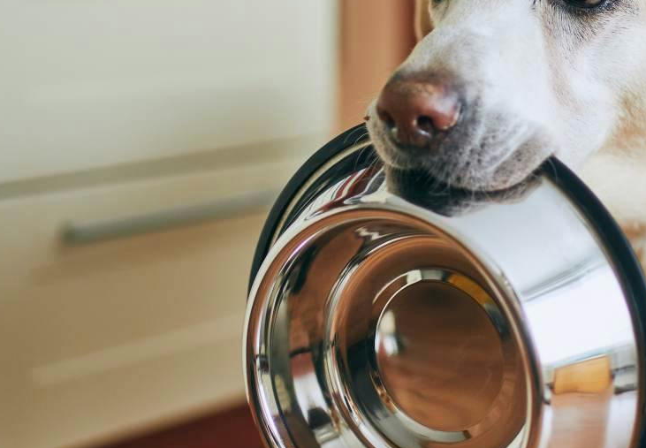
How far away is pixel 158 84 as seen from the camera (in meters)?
1.70

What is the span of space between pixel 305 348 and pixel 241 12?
0.84 metres

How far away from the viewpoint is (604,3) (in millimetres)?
999

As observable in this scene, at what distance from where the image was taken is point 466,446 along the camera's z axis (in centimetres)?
102

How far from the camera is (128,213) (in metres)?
1.70

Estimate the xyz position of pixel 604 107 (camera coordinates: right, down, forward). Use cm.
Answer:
(23, -9, 102)

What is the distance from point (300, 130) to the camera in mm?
1880

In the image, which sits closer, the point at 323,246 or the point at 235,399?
the point at 323,246

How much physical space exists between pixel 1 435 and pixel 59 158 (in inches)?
13.5

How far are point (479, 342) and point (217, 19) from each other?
2.86ft

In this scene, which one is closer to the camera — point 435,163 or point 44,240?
point 435,163

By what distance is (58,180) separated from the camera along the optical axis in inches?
63.7

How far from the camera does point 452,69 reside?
915 mm

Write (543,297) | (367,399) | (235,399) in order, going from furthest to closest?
(235,399), (367,399), (543,297)

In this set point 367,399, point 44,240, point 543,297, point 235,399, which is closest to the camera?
point 543,297

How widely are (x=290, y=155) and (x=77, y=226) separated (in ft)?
1.21

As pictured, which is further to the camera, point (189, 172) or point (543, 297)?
point (189, 172)

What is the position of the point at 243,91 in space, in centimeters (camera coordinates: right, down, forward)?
(-11, -19, 180)

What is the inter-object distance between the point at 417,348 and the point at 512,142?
22 centimetres

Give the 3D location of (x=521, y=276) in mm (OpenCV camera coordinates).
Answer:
(134, 35, 858)

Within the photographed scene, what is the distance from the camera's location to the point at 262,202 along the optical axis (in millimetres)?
1834

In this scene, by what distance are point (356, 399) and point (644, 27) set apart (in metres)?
0.38

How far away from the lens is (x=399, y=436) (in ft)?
3.48
